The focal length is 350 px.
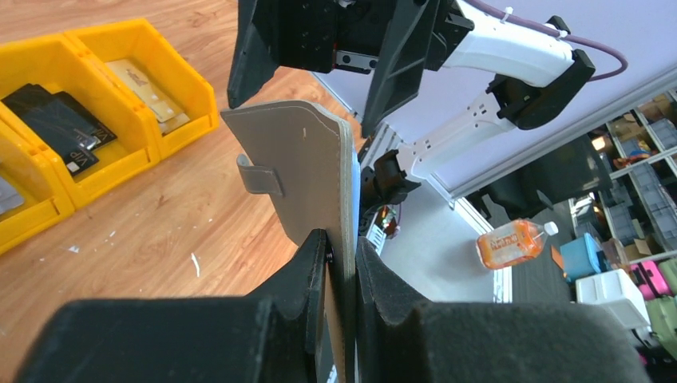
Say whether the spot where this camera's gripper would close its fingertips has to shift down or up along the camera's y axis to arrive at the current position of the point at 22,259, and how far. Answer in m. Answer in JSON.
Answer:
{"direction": "down", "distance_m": 0.049}

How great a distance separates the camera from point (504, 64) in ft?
1.305

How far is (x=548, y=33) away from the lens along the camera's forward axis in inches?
16.23

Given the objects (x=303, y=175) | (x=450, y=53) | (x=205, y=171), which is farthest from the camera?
(x=205, y=171)

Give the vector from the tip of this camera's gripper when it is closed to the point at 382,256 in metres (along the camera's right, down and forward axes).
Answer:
(0.079, 0.109, 0.569)

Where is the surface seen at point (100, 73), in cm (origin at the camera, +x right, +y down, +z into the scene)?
(-30.1, -15.0, 42.0)

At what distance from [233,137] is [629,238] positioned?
16.442 feet

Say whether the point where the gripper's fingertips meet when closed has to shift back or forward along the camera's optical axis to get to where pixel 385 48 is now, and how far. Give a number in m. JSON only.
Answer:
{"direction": "forward", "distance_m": 0.037}

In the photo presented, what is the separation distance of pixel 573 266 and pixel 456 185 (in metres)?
3.630

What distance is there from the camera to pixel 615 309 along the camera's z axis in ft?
10.637

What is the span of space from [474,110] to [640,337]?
4255 mm

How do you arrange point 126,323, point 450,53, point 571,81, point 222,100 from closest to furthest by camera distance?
point 126,323, point 450,53, point 571,81, point 222,100

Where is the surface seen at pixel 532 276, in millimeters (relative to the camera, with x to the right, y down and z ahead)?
(1755, 761, 3203)

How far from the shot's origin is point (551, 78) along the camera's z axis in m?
0.435

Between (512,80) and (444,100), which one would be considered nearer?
(512,80)

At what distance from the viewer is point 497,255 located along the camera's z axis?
3.026 feet

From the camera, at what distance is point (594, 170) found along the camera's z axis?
7.789 feet

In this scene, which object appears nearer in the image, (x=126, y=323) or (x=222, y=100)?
(x=126, y=323)

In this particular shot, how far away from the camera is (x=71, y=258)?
0.385m

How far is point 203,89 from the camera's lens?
1.710ft

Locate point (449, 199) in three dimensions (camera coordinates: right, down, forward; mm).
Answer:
(306, 14, 1008)

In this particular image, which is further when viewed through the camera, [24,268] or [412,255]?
[412,255]

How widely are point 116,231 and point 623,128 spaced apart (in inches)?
242.61

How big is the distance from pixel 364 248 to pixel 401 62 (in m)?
0.134

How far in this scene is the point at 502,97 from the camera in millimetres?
513

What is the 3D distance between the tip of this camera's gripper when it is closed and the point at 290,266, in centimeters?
5.0

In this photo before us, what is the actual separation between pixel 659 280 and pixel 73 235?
481.7 cm
